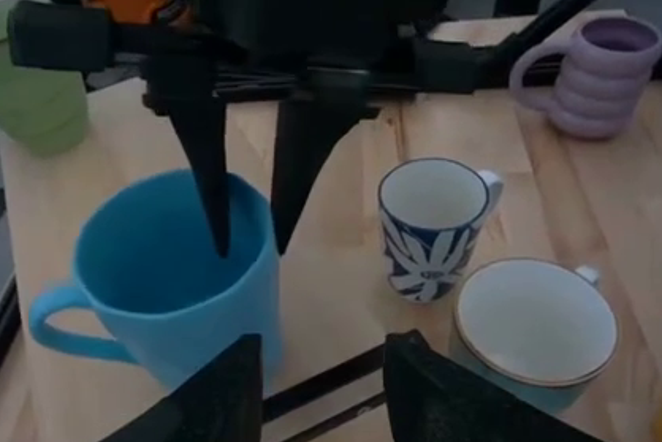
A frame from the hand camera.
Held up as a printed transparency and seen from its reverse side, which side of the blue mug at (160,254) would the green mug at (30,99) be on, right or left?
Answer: right
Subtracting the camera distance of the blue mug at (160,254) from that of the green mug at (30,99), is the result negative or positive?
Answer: positive
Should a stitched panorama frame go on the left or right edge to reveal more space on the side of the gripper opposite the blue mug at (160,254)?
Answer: right
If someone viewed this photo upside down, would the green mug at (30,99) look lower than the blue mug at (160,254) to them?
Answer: yes
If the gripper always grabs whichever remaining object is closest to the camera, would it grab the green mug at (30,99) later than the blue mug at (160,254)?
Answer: yes
